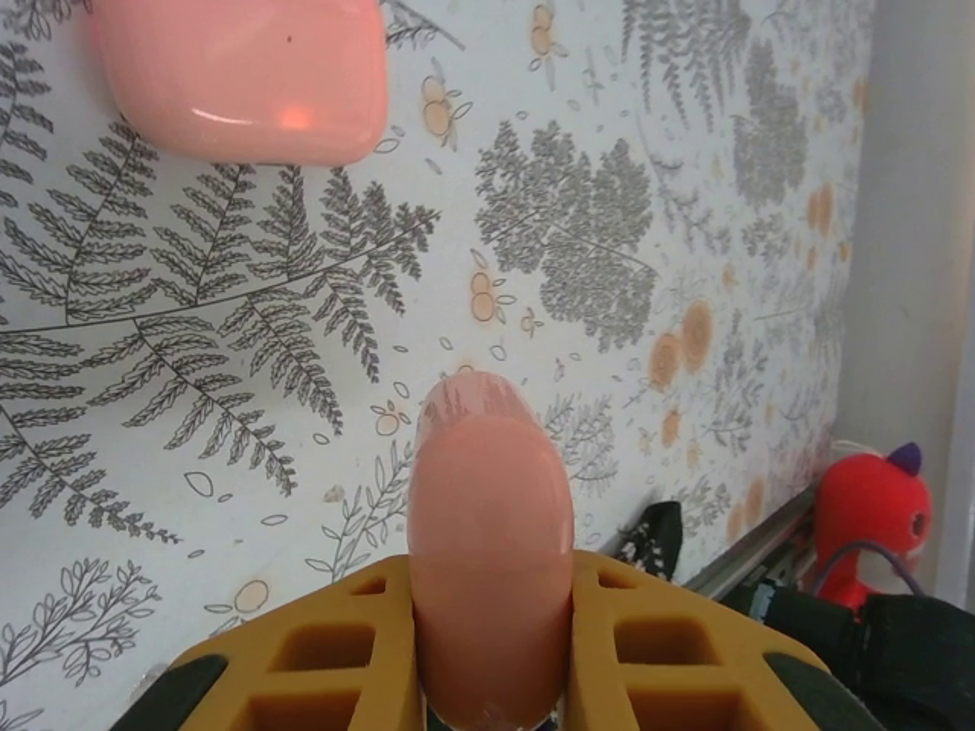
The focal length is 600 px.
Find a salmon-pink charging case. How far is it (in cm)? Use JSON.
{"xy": [218, 79], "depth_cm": 11.0}
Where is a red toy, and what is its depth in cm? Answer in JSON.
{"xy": [872, 498], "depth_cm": 52.4}
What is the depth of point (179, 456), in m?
0.130
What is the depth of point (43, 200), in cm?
10.8
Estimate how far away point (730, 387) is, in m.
0.381
